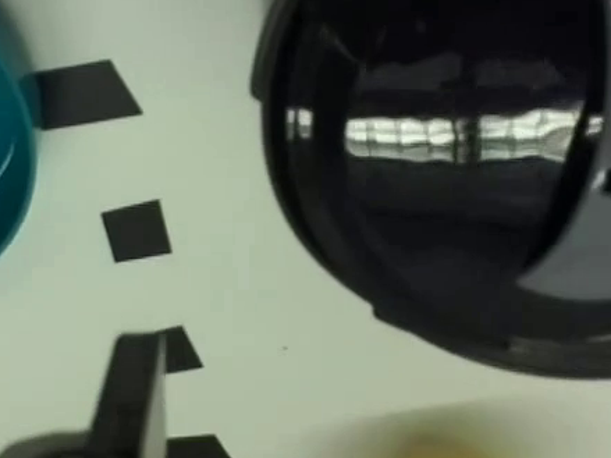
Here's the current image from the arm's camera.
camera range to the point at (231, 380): 340 millimetres
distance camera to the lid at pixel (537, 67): 166 millimetres
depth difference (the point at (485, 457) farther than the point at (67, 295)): 62 millimetres
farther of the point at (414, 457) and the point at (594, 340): the point at (414, 457)
